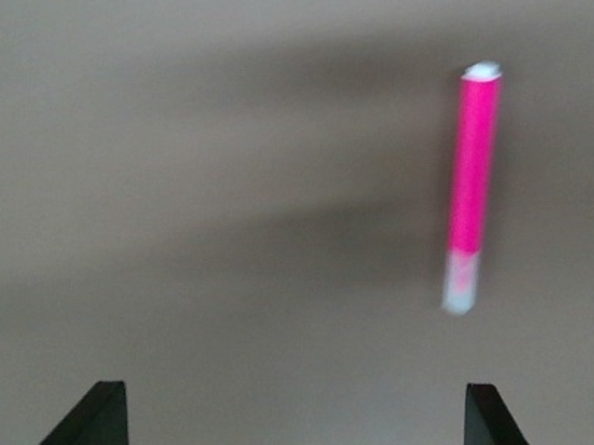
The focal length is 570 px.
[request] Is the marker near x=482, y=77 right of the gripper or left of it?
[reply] right
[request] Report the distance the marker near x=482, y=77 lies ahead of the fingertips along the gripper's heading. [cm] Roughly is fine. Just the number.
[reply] 11
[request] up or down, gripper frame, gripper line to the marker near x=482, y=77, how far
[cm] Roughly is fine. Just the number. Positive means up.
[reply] +10
